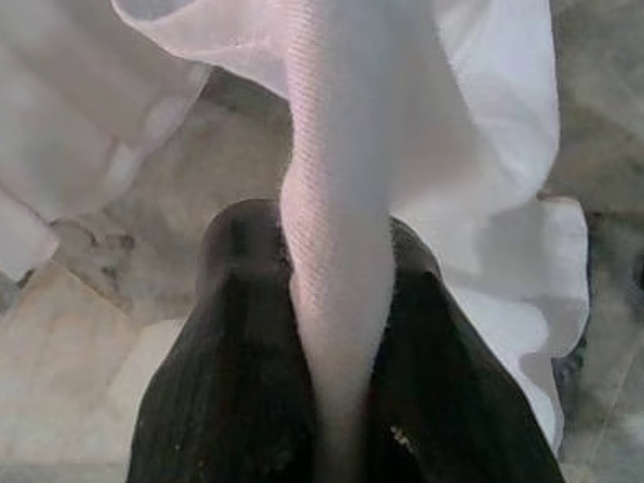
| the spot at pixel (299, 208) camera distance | 6.4 cm |
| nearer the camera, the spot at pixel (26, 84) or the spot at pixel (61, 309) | the spot at pixel (26, 84) |
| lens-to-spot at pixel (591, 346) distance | 68.5 cm |
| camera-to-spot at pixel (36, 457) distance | 81.5 cm |
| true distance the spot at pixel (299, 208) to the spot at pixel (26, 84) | 70.5 cm |
